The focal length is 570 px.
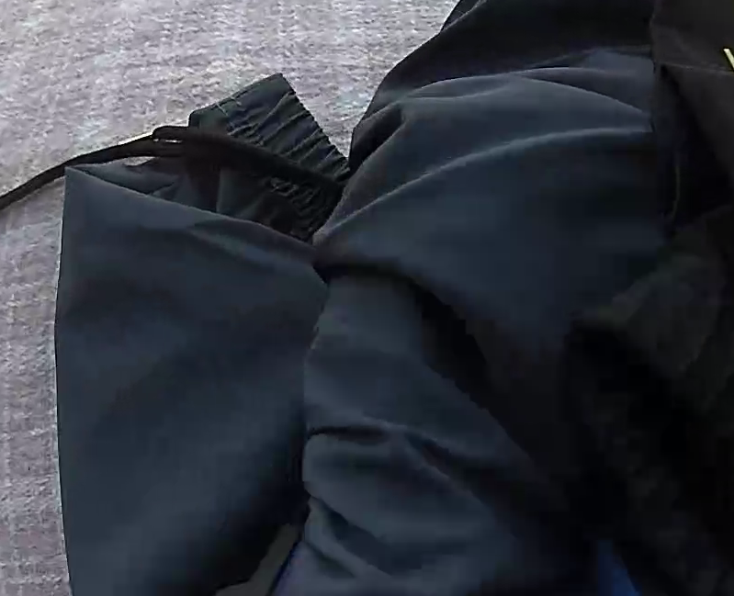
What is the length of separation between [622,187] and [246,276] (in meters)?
0.092

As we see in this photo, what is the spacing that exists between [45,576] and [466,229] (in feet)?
0.461

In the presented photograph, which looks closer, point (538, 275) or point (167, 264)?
point (538, 275)

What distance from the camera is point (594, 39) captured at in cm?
14.5

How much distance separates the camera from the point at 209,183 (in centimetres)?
17.0

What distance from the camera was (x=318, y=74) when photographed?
0.217 metres

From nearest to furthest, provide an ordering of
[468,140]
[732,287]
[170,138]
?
1. [732,287]
2. [468,140]
3. [170,138]

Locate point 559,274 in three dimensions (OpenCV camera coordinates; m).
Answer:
(0.032, -0.005, 0.091)

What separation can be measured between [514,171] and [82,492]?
12.7 centimetres

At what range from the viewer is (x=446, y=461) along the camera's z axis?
8.8 centimetres

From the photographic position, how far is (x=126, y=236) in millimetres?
152

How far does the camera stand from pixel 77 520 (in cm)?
12.4

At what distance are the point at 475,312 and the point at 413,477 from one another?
29 millimetres

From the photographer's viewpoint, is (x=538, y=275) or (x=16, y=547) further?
(x=16, y=547)

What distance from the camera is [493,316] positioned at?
0.090 m

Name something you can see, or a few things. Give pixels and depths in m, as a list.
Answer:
- dark trousers (452,346): 0.095 m

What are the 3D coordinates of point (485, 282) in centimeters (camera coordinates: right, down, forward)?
(1.9, -0.3, 9.2)

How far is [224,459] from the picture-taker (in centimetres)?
12.5
